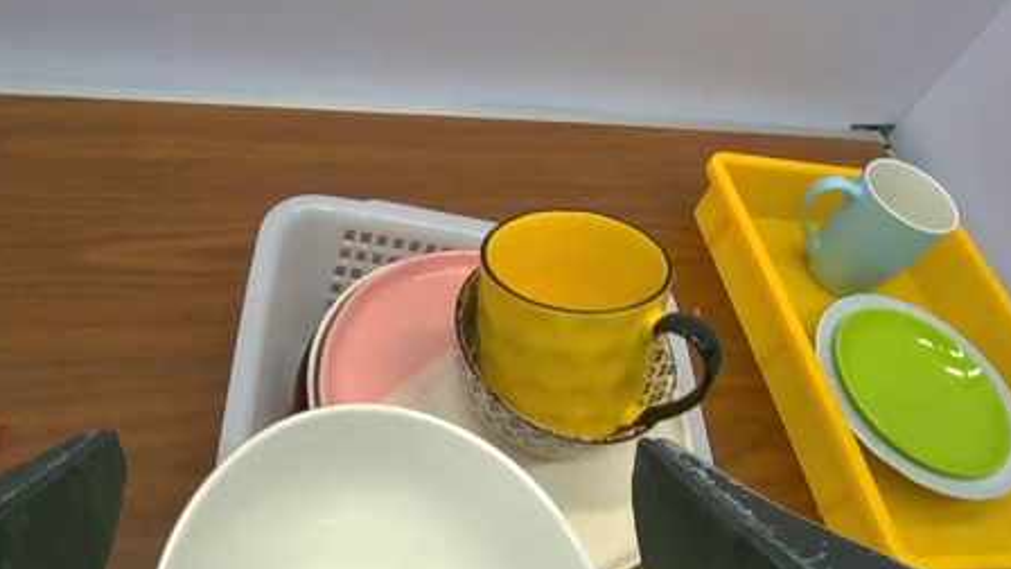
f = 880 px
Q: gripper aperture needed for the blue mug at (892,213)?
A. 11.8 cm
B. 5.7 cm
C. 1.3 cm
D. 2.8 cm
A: A
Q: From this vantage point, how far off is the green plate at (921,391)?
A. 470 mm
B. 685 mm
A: B
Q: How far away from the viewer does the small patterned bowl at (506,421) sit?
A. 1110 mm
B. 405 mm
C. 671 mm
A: B
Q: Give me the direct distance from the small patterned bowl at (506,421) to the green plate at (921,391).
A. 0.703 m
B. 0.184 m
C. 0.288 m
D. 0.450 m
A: D
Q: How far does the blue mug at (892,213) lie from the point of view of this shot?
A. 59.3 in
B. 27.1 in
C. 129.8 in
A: B
